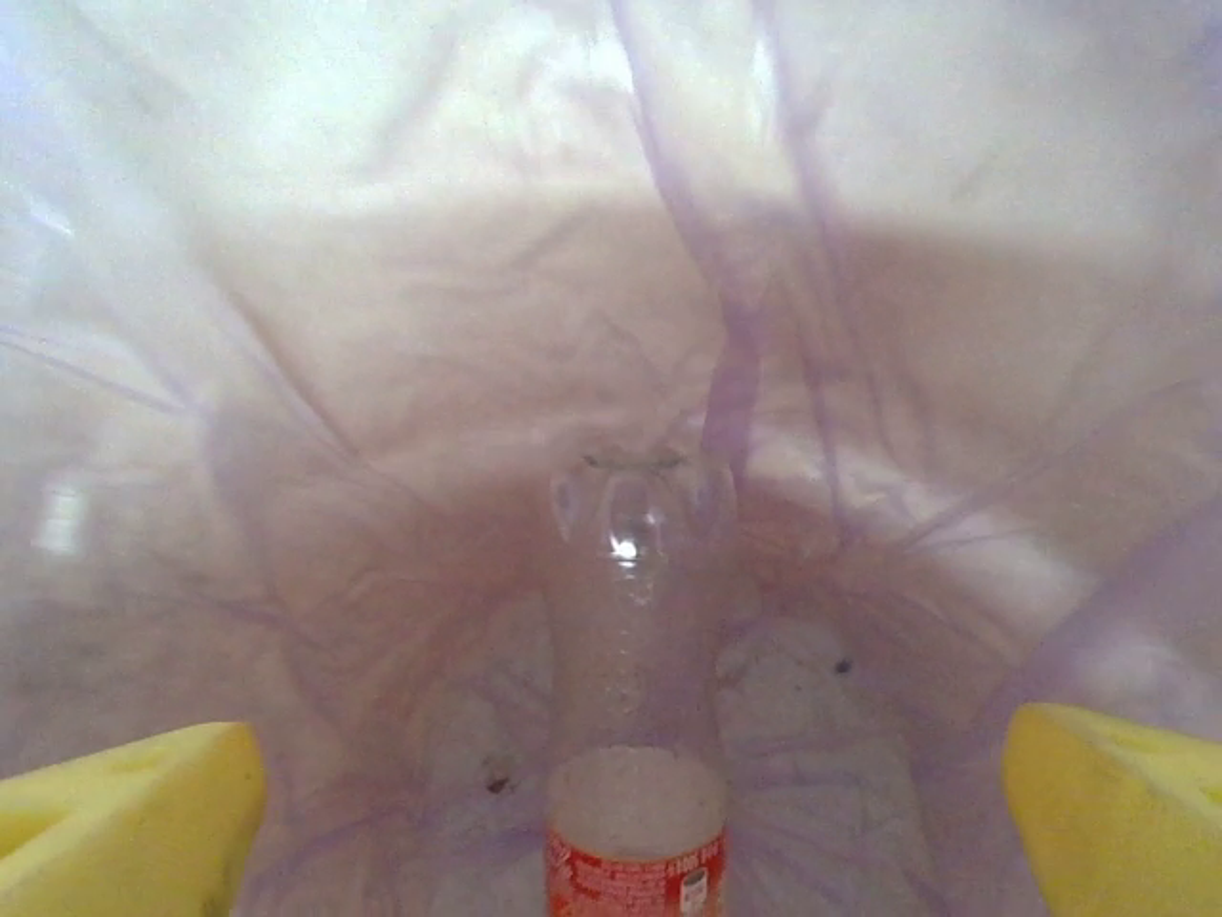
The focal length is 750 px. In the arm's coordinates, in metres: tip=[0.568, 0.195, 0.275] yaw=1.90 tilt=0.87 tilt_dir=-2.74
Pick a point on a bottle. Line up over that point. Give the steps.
Bottle: pixel (642, 572)
Where the gripper would land: (687, 790)
Gap right in the image ≈ -0.006 m
Gap up in the image ≈ 0.056 m
Image right, in the arm's axes = (cos(yaw), sin(yaw)) = (cos(1.90), sin(1.90)) = (-0.323, 0.946)
Image up, in the arm's axes = (-sin(yaw), cos(yaw)) = (-0.946, -0.323)
Move = gap right × image right + gap up × image up = -0.006 × (-0.323, 0.946) + 0.056 × (-0.946, -0.323) = (-0.051, -0.024) m
New position = tip + move = (0.568, 0.195) + (-0.051, -0.024) = (0.517, 0.171) m
Length of the move = √((-0.051)² + (-0.024)²) = 0.056 m
Lined up to begin with (within 0.02 m)? 0.056 ≥ 0.02, so no
